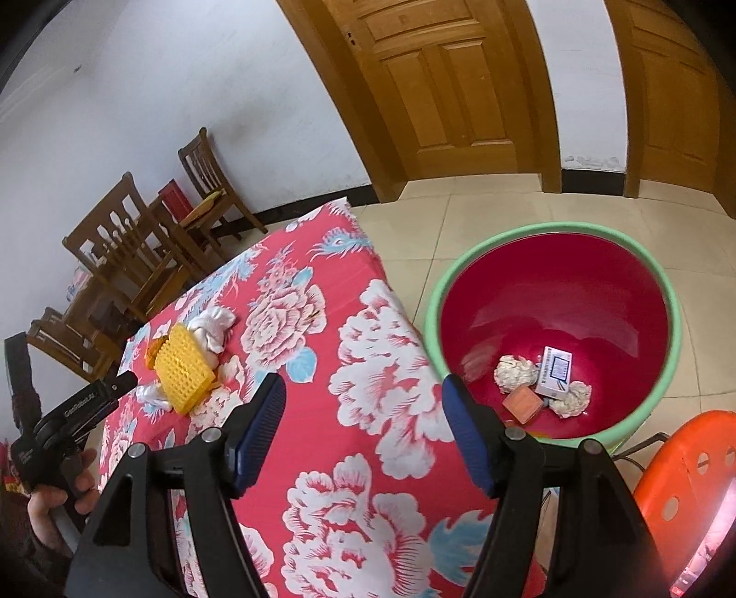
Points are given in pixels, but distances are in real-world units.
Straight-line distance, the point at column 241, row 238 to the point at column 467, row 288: 2.173 m.
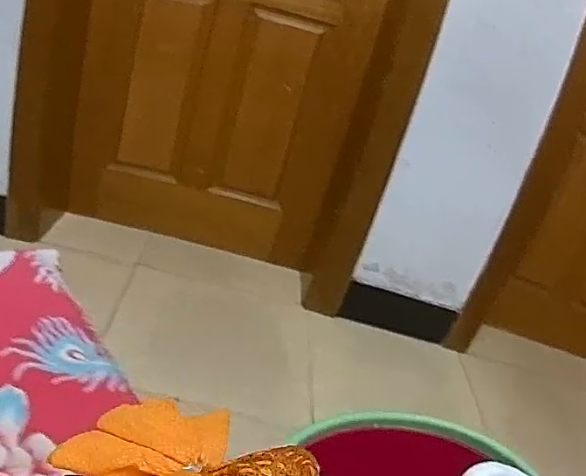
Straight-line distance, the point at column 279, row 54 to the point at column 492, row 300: 0.924 m.
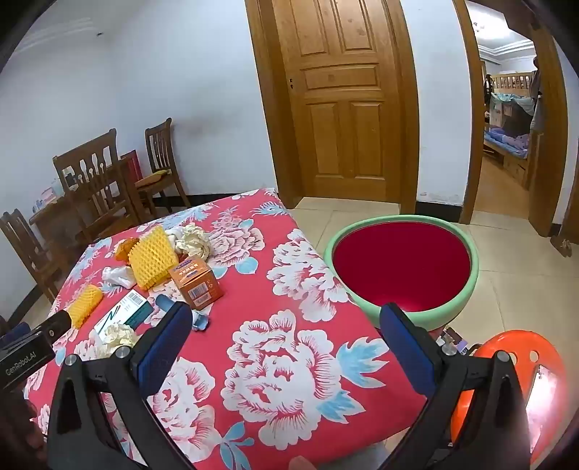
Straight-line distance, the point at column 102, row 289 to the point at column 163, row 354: 0.373 m.
